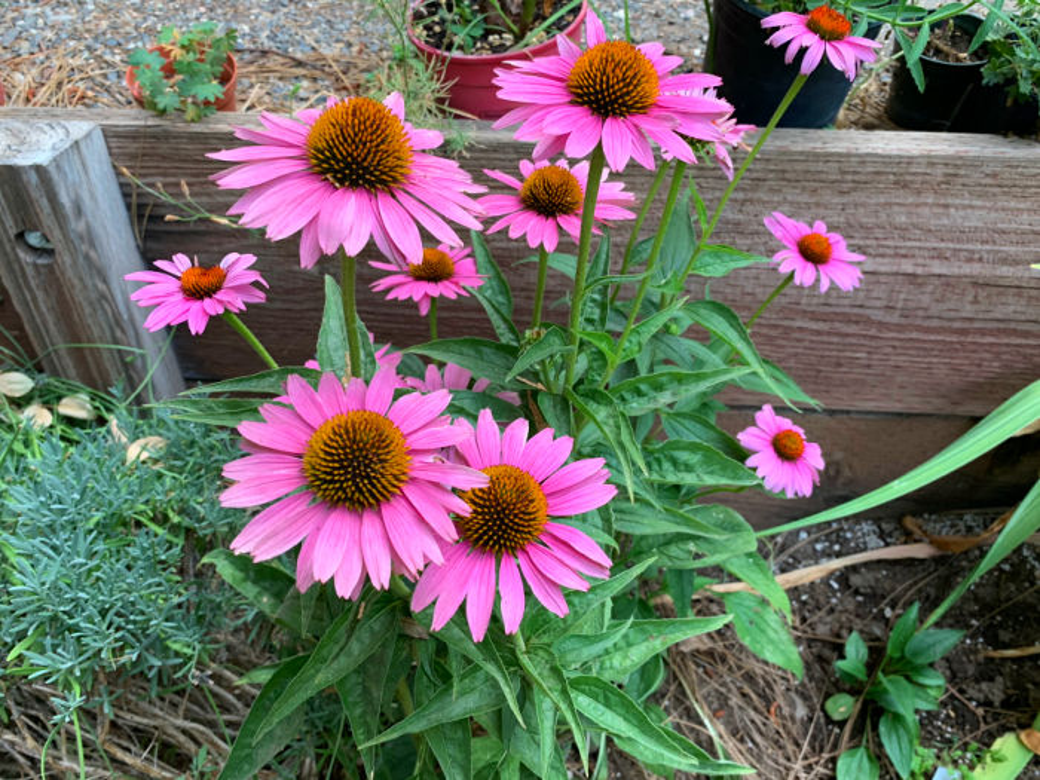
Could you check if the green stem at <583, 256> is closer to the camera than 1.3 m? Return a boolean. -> true
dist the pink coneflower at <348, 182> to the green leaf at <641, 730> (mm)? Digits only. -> 273
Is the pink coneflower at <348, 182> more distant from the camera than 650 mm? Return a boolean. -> false
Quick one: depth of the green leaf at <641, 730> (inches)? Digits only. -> 22.5
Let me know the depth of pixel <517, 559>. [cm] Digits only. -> 52.5
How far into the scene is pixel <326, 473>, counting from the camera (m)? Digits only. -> 0.500
